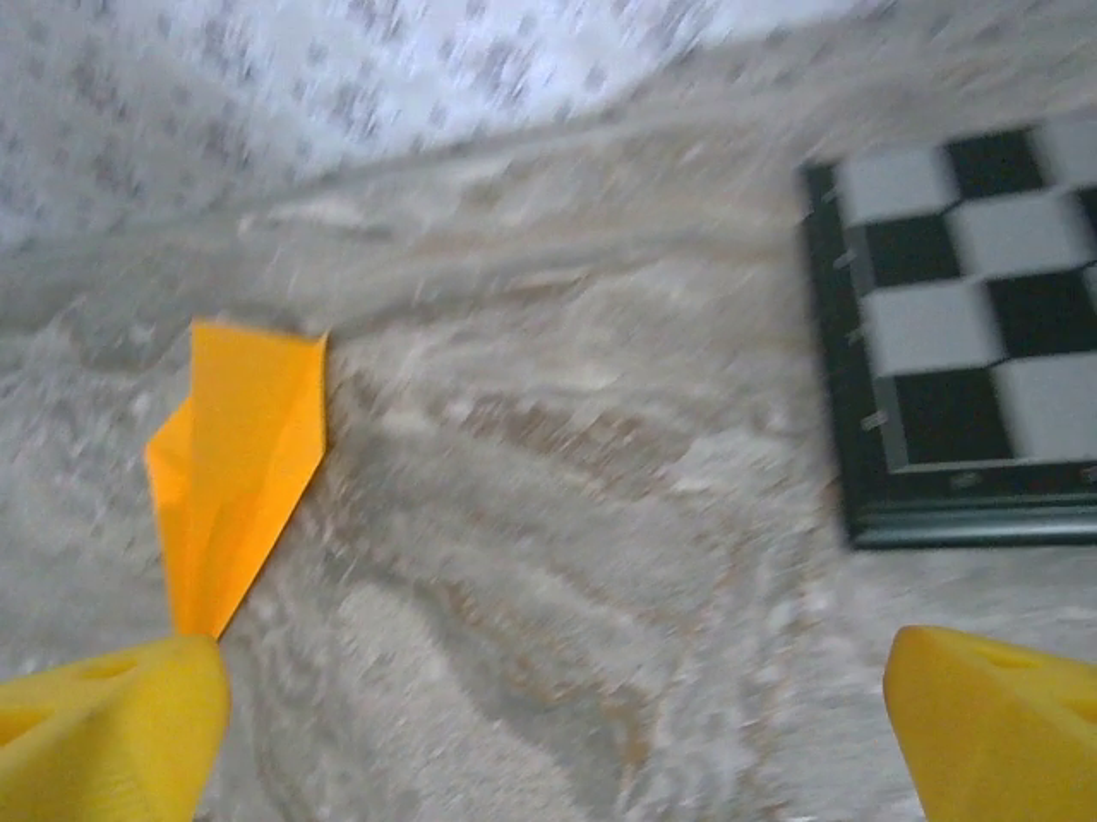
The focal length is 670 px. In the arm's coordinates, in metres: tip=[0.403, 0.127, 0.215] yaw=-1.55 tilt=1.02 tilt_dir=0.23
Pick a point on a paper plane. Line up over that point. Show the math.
Paper plane: pixel (233, 458)
Going straight down, the gripper lands at: (727, 754)
Gap right in the picture ~ -0.244 m
Gap up in the picture ~ 0.154 m
Picture right, in the arm's axes = (cos(yaw), sin(yaw)) = (cos(-1.55), sin(-1.55)) = (0.021, -1.000)
Picture up, in the arm's axes = (-sin(yaw), cos(yaw)) = (1.000, 0.021)
Move = gap right * picture right + gap up * picture up = -0.244 * (0.021, -1.000) + 0.154 * (1.000, 0.021) = (0.149, 0.247) m
Goal = tip + move = (0.403, 0.127) + (0.149, 0.247) = (0.552, 0.374) m
Distance to move = sqrt(0.149**2 + 0.247**2) = 0.288 m
Lined up to begin with (within 0.02 m)? 0.288 >= 0.02, so no
